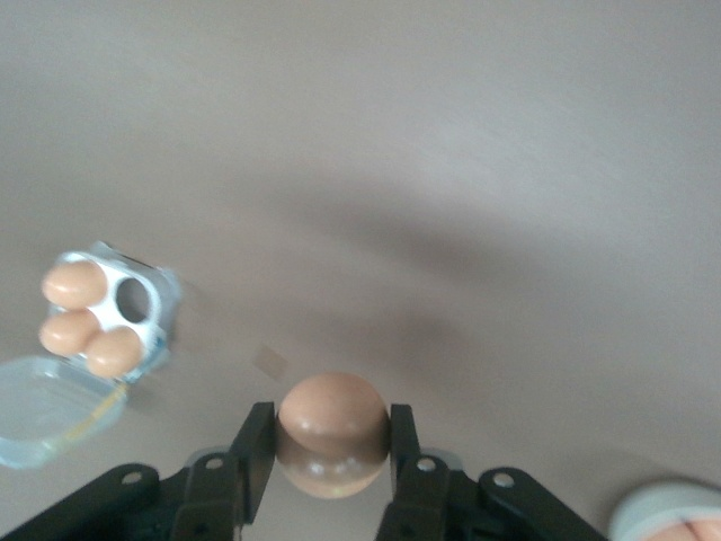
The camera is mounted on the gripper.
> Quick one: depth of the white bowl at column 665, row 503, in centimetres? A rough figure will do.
31 cm.
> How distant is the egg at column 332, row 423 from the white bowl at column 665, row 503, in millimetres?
303 mm.
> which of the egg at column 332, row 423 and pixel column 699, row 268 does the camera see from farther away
Pixel column 699, row 268.
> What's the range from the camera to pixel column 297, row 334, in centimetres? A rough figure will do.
37 cm.
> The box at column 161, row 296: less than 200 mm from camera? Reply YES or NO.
NO.
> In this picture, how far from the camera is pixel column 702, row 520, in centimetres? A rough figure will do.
30 cm.
